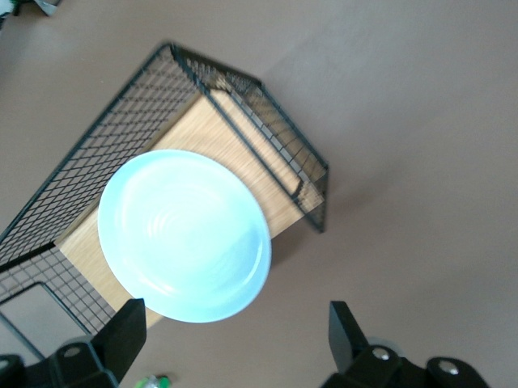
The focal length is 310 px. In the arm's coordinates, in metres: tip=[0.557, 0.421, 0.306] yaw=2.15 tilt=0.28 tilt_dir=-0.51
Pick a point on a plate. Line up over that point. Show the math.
Plate: pixel (184, 234)
Where the gripper would land: (285, 220)
Gap right in the picture: about -0.099 m
Gap up in the picture: about -0.015 m
Picture right, in the arm's axes = (cos(yaw), sin(yaw)) = (cos(2.15), sin(2.15)) = (-0.547, 0.837)
Picture up, in the arm's axes = (-sin(yaw), cos(yaw)) = (-0.837, -0.547)
Move = gap right * picture right + gap up * picture up = -0.099 * (-0.547, 0.837) + (-0.015) * (-0.837, -0.547) = (0.067, -0.075) m
Goal = tip + move = (0.557, 0.421) + (0.067, -0.075) = (0.624, 0.346) m
Distance to move = sqrt(0.067^2 + (-0.075)^2) = 0.101 m
Lined up before moving (within 0.02 m)? 0.101 >= 0.02, so no
